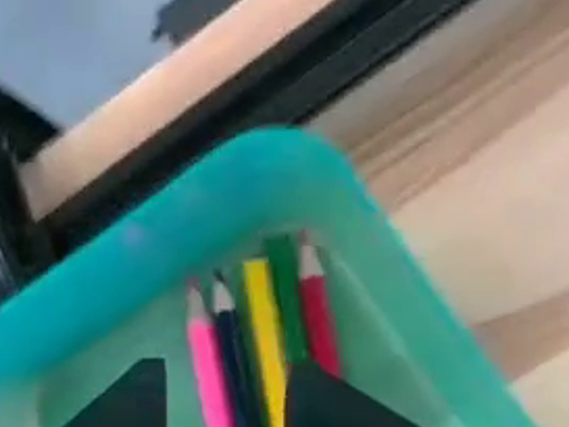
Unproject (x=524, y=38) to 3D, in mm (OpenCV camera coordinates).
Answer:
(68, -50, 214)

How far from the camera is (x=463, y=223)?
20.6 cm

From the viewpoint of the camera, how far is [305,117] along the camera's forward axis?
8.41 inches

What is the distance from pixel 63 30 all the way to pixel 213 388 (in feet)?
2.777

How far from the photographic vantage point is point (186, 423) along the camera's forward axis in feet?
0.656

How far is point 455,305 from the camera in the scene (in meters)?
0.203

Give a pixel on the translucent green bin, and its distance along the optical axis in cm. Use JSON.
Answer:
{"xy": [126, 292], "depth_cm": 19.0}

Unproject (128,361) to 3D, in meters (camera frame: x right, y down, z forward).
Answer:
(-0.049, 0.046, 0.203)

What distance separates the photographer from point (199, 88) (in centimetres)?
20.7

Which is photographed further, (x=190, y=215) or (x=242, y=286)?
(x=242, y=286)

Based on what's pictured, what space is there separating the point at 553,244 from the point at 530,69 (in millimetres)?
51

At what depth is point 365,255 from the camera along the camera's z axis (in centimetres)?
20.0

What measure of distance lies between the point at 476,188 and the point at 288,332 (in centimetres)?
6.8

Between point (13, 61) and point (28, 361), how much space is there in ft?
2.762

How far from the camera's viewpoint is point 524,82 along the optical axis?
0.695 feet

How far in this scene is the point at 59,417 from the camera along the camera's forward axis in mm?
202

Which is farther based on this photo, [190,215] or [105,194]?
[105,194]
